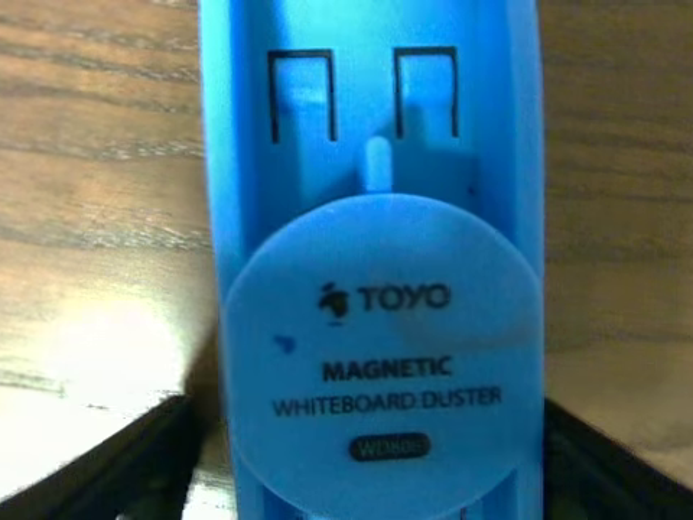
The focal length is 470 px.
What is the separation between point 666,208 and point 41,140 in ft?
0.424

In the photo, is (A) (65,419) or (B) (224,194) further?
(A) (65,419)

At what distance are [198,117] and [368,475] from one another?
72 mm

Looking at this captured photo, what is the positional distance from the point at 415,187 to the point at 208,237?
4.3 cm

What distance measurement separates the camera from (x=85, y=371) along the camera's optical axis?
0.097 m

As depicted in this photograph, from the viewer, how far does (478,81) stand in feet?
0.259

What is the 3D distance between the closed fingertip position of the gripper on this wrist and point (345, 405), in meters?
0.028

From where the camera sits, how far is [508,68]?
2.79 inches

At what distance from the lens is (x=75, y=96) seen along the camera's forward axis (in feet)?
0.297

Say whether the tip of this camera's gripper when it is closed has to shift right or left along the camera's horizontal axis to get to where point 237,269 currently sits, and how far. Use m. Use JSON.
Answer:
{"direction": "left", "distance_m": 0.018}

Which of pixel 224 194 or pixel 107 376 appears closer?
pixel 224 194

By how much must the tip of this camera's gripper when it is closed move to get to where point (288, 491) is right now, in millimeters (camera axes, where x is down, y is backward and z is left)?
(1, 24, 10)

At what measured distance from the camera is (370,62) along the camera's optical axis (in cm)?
7.9

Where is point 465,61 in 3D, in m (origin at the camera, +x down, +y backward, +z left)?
(-0.034, -0.079, -0.020)

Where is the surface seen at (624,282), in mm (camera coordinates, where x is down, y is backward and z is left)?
(5, -101, -61)

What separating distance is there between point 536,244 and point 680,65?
60 millimetres

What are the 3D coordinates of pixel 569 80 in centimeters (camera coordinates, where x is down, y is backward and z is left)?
(-3.7, -9.5, -4.6)

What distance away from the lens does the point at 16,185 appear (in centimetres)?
9.2

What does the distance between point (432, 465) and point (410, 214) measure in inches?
1.52

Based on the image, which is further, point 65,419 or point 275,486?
point 65,419

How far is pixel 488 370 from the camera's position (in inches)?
2.79

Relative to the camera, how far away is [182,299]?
0.316ft

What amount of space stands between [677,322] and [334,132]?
8.7 cm

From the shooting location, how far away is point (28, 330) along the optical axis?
95 mm
